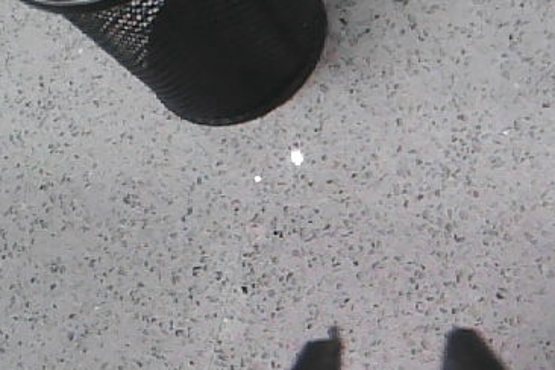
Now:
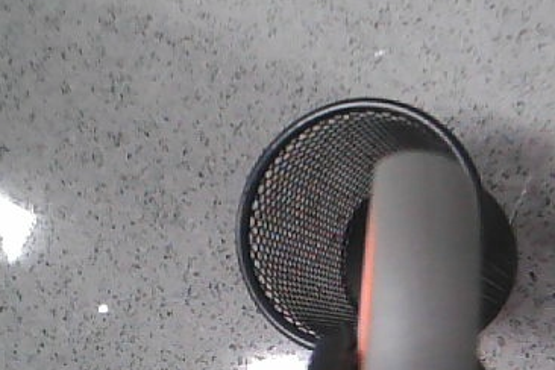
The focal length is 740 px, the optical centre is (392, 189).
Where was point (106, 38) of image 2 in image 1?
out of view
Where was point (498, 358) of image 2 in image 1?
[324, 105]
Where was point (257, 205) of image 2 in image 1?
out of view
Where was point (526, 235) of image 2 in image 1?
out of view
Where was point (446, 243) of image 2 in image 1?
moved
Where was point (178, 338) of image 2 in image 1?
out of view
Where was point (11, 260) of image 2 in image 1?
out of view
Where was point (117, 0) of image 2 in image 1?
out of view
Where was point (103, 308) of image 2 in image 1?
out of view
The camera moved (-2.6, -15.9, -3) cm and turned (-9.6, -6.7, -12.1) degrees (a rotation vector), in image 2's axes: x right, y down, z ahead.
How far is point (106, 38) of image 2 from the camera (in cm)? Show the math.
In image 1: out of view, so can't triangulate
Estimated depth ≈ 42.4 cm
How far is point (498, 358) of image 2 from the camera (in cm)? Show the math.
In image 1: (324, 105)
Lens distortion: small
Corrected for the turn = (324, 105) rotated by (9.6, 6.7, 12.1) degrees = (443, -27)
Disparity in y = -27 - 358 = -385 px
Pixels from centre = -27 - 189 = -216 px
Depth = (focal length * move down - pixels from centre * move ahead) / disparity = (740 * (-15.9) - (-216) * (-3)) / (-385) = (-11766 - 648) / (-385) = -12414 / (-385) = 32.2 cm
